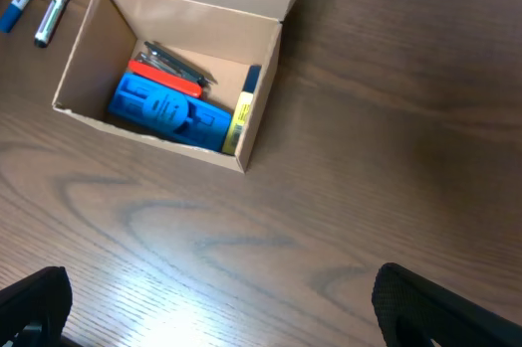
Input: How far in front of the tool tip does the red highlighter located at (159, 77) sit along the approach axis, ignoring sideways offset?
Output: 32.2 cm
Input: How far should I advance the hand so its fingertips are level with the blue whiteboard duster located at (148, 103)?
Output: 30.1 cm
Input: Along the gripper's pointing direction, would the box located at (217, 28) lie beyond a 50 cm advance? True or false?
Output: false
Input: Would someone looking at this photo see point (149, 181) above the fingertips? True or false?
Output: true
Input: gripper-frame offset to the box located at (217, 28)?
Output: left 0.3 cm / up 6.7 cm / forward 29.8 cm
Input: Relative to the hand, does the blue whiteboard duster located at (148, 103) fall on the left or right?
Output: left
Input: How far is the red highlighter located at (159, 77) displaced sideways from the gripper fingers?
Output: left 7.1 cm
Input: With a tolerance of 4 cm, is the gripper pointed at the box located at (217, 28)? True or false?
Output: false
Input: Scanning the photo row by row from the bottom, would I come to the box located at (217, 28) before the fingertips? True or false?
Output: false
